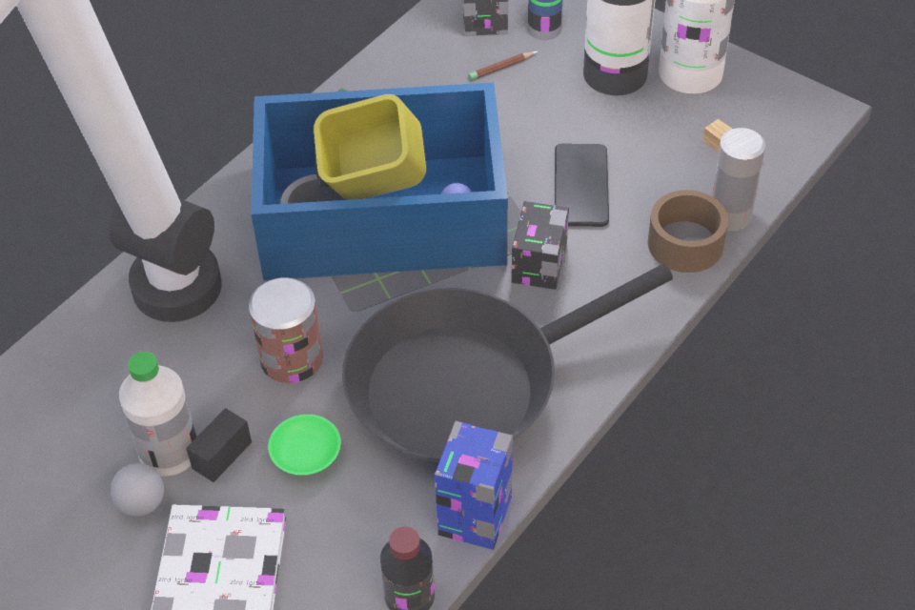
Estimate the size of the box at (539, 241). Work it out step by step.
Physical size ≈ 9.9 cm
Edge pixels: (533, 285), (545, 204)
Apparent size = √((545 - 533)² + (285 - 204)²) = 82 px
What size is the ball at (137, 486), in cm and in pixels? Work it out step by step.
Physical size ≈ 5.6 cm
Edge pixels: (137, 463), (137, 516)
Apparent size = 516 - 463 = 53 px
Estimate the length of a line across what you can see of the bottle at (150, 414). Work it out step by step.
Physical size ≈ 6.5 cm
Edge pixels: (128, 422), (187, 403)
Apparent size = √((187 - 128)² + (422 - 403)²) = 62 px
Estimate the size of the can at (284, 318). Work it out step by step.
Physical size ≈ 12.4 cm
Edge pixels: (278, 278), (294, 382)
Apparent size = √((294 - 278)² + (382 - 278)²) = 105 px
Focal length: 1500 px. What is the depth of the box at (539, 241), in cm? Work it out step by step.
Distance = focal length × physical size / apparent size = 1500 × 9.9 / 82 = 181.1 cm
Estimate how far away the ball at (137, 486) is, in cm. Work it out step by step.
Distance = focal length × physical size / apparent size = 1500 × 5.6 / 53 = 158.5 cm
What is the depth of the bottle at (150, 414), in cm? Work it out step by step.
Distance = focal length × physical size / apparent size = 1500 × 6.5 / 62 = 157.3 cm
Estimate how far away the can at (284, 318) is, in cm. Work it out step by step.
Distance = focal length × physical size / apparent size = 1500 × 12.4 / 105 = 177.1 cm
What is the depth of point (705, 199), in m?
1.847
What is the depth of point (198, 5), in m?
3.151
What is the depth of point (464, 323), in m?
1.781
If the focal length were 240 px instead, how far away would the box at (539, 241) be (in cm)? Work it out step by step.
Distance = focal length × physical size / apparent size = 240 × 9.9 / 82 = 29.0 cm
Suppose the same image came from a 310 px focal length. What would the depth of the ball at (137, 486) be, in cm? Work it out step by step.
Distance = focal length × physical size / apparent size = 310 × 5.6 / 53 = 32.8 cm
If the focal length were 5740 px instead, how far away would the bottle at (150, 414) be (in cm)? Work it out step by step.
Distance = focal length × physical size / apparent size = 5740 × 6.5 / 62 = 601.8 cm
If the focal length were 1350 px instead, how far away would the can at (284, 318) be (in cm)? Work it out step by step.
Distance = focal length × physical size / apparent size = 1350 × 12.4 / 105 = 159.4 cm
